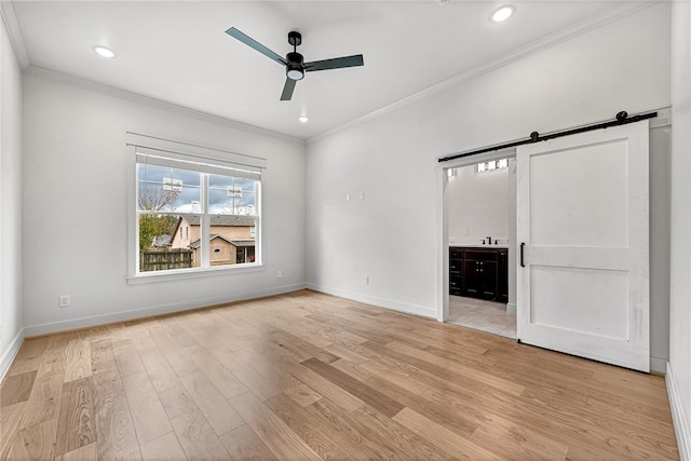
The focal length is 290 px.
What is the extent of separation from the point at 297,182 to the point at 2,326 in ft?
14.0

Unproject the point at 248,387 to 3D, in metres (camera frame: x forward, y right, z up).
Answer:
(2.14, -0.72, -1.17)

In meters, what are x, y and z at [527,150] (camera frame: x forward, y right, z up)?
(2.93, 1.87, 0.82)

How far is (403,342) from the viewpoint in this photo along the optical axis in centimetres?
299

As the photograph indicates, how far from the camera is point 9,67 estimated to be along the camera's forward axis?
103 inches

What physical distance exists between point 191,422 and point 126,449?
32 centimetres

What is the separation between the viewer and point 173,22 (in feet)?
8.40

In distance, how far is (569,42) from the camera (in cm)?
273

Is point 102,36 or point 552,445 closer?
point 552,445

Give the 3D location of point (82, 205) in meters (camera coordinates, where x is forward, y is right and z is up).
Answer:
(3.51, -3.22, 0.30)

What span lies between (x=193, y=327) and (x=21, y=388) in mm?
1482

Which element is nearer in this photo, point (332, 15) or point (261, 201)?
point (332, 15)

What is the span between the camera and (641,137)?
234cm

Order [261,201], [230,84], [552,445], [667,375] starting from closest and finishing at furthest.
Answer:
[552,445]
[667,375]
[230,84]
[261,201]

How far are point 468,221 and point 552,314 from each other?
3182 millimetres

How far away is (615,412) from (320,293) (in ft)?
14.0

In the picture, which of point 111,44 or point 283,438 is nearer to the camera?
point 283,438

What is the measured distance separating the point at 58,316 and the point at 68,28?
306 centimetres

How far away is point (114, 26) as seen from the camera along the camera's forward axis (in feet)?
8.51

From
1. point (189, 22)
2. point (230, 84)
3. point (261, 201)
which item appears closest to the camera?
point (189, 22)

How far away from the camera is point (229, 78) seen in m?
3.49

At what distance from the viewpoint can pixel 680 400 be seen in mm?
1591

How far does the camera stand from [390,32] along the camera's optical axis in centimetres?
273
